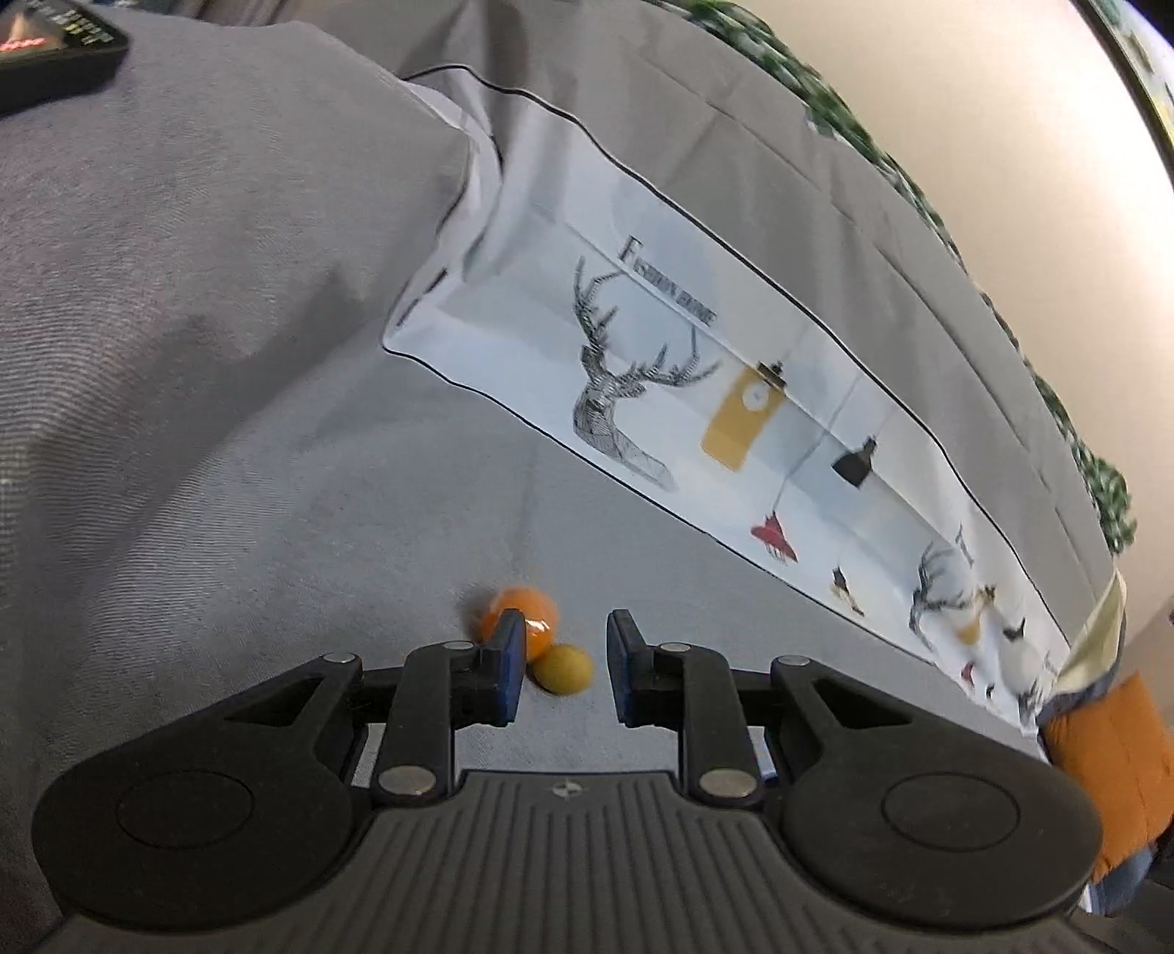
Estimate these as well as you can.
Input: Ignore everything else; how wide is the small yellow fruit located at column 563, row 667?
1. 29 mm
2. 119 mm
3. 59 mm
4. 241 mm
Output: 1
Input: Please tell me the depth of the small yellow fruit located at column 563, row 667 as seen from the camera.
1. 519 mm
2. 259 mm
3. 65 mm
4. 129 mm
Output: 2
